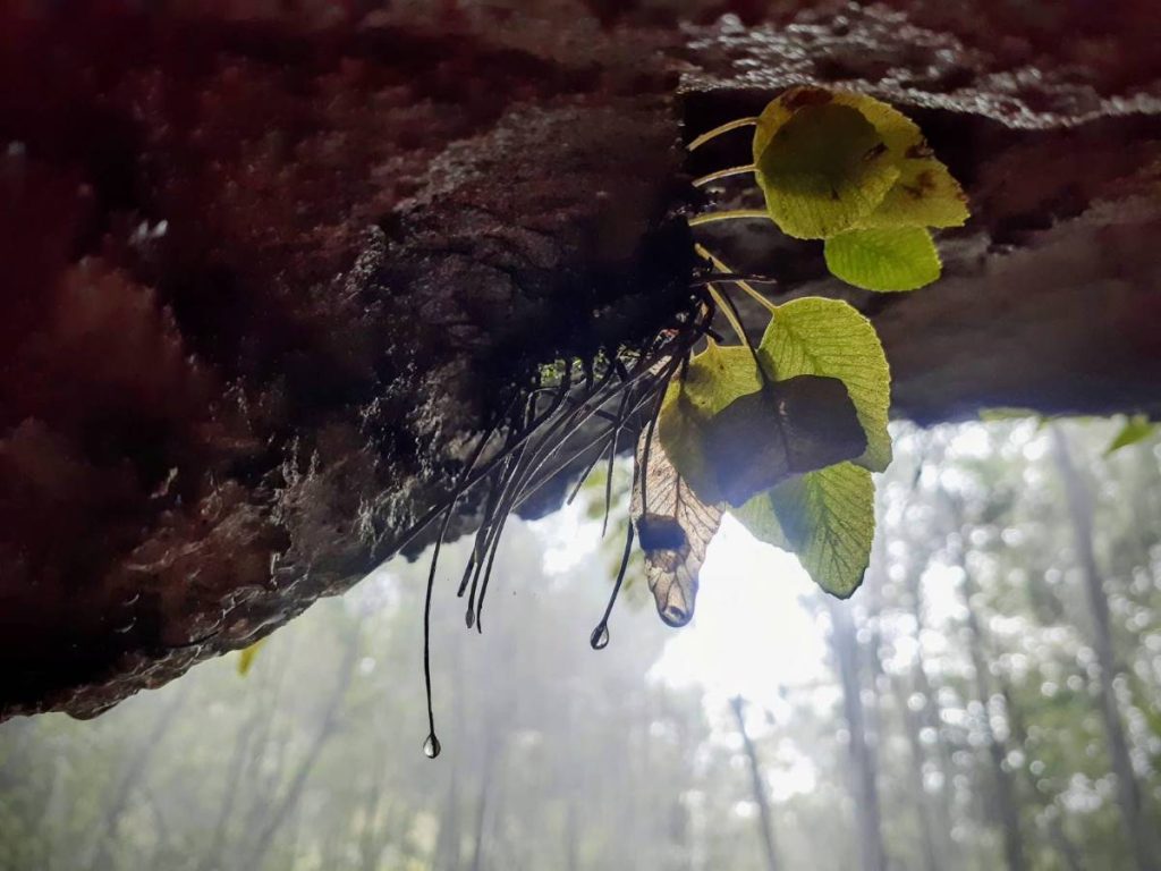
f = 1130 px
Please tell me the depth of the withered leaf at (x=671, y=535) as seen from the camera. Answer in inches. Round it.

about 8 in

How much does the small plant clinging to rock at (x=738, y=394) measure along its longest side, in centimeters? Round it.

about 13 cm

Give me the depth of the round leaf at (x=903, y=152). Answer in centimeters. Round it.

about 16 cm

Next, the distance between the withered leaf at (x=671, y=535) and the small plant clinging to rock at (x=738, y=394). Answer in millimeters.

about 29 mm

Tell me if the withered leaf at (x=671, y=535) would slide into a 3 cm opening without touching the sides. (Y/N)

Y

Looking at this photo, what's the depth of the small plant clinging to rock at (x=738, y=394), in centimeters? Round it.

about 19 cm

